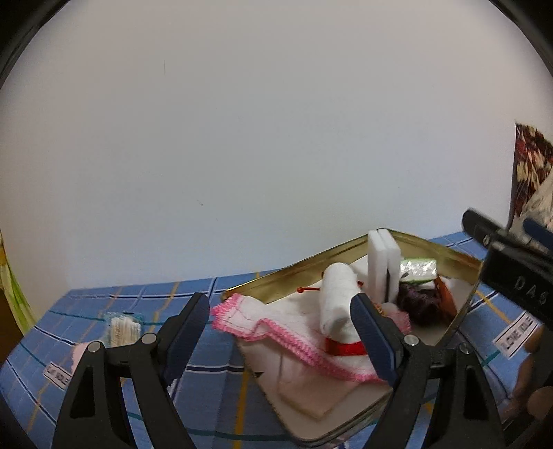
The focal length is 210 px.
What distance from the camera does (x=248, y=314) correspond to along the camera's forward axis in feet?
0.607

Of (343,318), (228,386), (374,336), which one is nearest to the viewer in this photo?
(374,336)

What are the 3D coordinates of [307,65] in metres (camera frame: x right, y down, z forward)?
(0.045, -0.267, 0.249)

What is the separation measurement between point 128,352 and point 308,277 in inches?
9.52

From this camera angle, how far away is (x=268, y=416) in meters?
0.128

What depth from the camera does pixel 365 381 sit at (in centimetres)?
13.2

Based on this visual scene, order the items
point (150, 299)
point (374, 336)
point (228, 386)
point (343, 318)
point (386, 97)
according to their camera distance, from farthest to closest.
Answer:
point (150, 299)
point (386, 97)
point (228, 386)
point (343, 318)
point (374, 336)

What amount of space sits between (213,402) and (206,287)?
0.216 meters

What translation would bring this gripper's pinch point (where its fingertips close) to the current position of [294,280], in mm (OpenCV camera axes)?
(21, 21, 140)

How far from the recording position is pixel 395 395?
0.044 m

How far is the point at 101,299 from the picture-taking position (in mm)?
326

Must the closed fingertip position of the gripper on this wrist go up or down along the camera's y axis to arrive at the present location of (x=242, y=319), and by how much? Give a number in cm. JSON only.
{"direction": "down", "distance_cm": 3.9}

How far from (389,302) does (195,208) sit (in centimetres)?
30.9

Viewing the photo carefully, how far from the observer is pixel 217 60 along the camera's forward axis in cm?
23.9

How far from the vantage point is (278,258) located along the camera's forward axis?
35.8 centimetres

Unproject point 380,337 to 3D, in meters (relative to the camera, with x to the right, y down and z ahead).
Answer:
(0.042, 0.041, 0.073)

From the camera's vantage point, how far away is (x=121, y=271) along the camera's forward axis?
1.183 ft

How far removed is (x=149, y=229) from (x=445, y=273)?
491 millimetres

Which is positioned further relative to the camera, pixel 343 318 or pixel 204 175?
pixel 204 175

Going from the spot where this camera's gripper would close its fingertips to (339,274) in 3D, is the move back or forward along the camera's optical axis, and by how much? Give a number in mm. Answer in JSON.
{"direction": "forward", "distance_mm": 45}

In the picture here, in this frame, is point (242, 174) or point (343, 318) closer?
point (343, 318)

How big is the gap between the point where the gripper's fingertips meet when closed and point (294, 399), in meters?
0.092

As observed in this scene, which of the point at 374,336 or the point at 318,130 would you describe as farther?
the point at 318,130

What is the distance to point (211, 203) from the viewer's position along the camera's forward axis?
12.79 inches

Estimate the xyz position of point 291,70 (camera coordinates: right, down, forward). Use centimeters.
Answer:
(1.9, -25.6, 25.3)

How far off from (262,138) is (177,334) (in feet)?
0.950

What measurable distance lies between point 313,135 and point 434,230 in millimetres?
309
